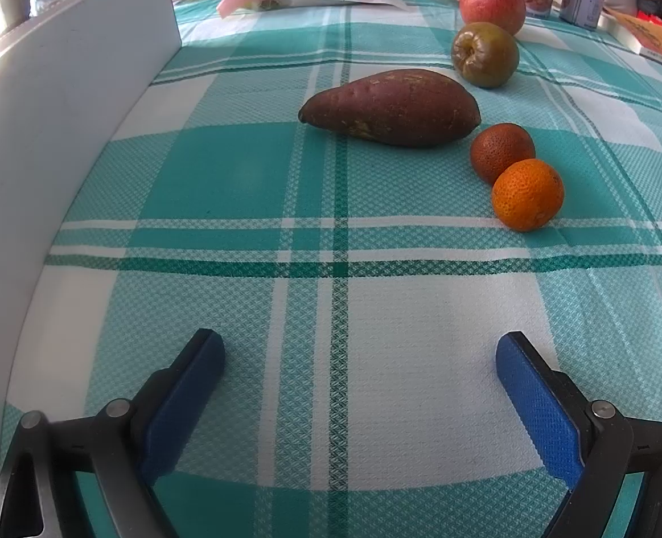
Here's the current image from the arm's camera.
pixel (545, 353) compared to pixel (533, 153), nearer: Pixel (545, 353).
pixel (118, 69) z-depth: 0.185 m.
camera-nearest of pixel (311, 488) and pixel (235, 302): Pixel (311, 488).
farther target (pixel (486, 312), pixel (641, 187)): Pixel (641, 187).
dist pixel (235, 302) to pixel (533, 153): 0.138 m.
